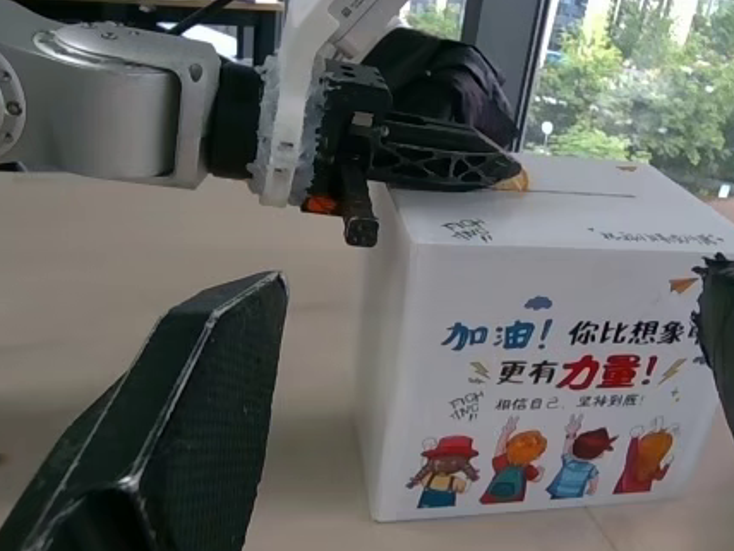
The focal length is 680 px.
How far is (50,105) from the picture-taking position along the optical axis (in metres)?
0.244

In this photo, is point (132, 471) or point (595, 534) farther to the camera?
point (595, 534)

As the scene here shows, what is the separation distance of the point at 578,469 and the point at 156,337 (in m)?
0.306

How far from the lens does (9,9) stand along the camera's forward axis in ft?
0.830

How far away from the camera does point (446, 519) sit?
34.3 cm

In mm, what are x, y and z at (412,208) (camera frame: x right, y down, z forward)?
(20, -28, 285)

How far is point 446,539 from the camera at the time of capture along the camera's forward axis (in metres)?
0.333

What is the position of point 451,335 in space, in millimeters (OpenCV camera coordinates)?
(36, 25, 284)

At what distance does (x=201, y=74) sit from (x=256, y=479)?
20.7cm

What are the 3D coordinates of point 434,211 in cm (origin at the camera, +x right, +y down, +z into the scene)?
(2.9, -2.7, 28.4)

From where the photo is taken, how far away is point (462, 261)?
0.266m

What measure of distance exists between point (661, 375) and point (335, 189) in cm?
17.7

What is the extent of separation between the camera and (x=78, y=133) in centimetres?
25.0

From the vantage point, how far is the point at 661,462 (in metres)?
0.348

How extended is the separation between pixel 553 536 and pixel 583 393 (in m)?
0.080

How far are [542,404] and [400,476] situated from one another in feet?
0.245

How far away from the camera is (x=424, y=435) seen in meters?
0.311

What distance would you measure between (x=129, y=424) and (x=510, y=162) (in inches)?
10.40

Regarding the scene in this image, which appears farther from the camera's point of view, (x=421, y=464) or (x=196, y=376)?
(x=421, y=464)

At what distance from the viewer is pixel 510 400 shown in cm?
30.8
